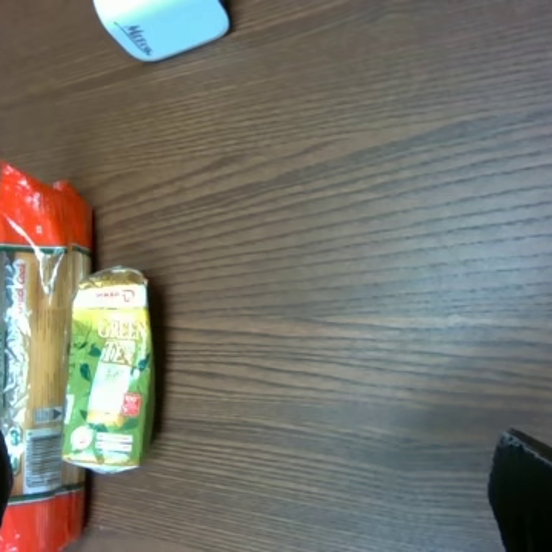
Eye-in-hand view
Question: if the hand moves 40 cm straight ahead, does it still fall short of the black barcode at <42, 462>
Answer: no

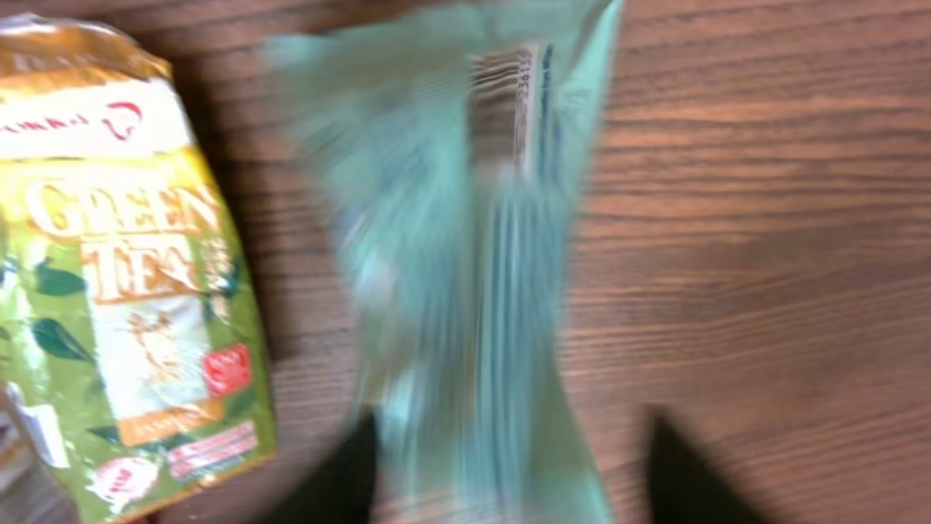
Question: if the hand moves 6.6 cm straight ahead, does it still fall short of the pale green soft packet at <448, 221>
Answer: yes

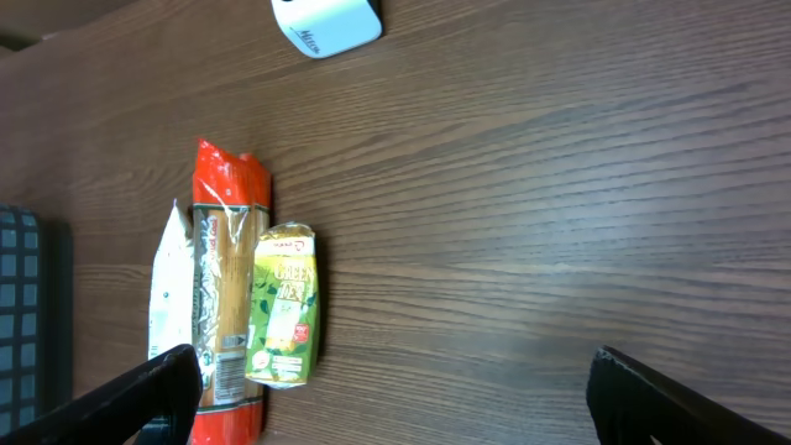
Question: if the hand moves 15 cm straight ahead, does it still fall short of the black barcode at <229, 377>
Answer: yes

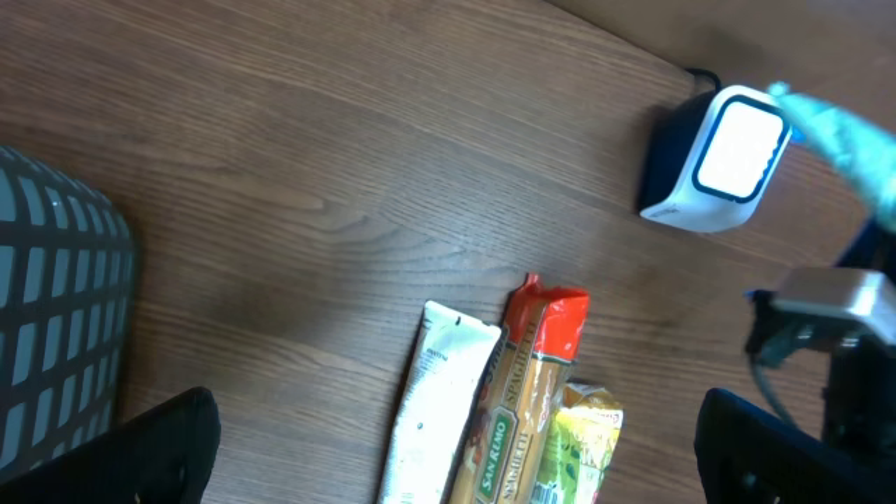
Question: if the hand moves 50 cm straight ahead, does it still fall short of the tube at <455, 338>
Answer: no

